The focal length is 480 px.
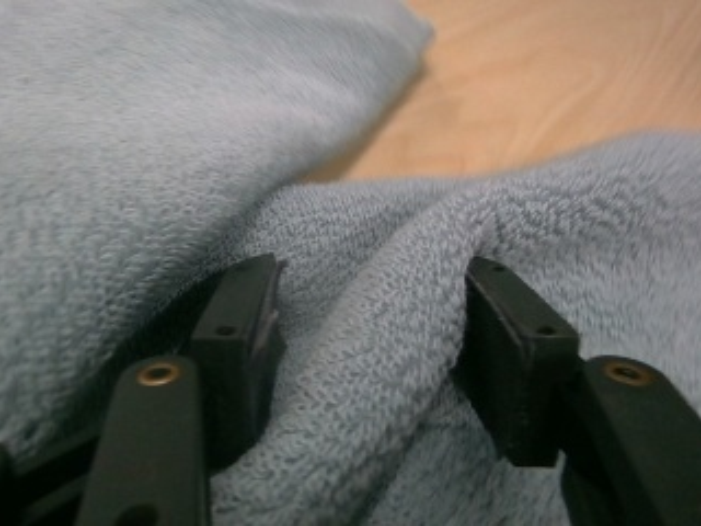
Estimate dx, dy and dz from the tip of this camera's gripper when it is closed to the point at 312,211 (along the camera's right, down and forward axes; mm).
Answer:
(-12, -21, 9)

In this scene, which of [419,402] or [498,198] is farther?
[498,198]

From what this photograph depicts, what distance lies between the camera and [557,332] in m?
0.075

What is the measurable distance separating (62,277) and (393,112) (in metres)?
0.157

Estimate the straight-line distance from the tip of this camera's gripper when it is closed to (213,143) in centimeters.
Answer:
5.3

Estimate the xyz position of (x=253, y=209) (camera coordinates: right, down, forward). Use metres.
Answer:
(-0.024, -0.013, 0.115)

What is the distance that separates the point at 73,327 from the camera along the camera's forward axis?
0.078m

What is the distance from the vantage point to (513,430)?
0.256 ft

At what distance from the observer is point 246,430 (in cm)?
7.3

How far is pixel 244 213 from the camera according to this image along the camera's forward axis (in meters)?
0.111

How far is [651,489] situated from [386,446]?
35 millimetres

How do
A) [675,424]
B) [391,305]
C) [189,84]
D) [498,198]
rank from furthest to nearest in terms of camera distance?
[189,84]
[498,198]
[391,305]
[675,424]

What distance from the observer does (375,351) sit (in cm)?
8.1

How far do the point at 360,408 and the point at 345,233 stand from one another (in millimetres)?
56

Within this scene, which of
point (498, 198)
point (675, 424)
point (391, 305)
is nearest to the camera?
point (675, 424)

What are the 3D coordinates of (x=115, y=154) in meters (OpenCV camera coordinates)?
(-0.061, -0.028, 0.120)

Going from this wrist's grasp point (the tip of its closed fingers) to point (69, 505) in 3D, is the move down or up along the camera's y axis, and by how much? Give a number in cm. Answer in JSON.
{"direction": "down", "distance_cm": 2.4}

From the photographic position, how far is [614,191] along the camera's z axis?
13.5cm

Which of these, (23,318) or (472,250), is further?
(472,250)

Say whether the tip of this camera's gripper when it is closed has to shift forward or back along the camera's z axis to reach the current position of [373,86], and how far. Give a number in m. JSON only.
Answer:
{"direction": "forward", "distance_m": 0.087}

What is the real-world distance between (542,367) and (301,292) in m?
0.058

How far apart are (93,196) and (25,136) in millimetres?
56

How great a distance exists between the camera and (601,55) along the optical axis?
0.278m

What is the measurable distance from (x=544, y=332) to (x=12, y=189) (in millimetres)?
101

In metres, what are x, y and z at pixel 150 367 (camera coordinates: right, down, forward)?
(-0.031, 0.016, 0.070)

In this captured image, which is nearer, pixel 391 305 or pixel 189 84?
pixel 391 305

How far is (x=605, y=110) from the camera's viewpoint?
0.246 m
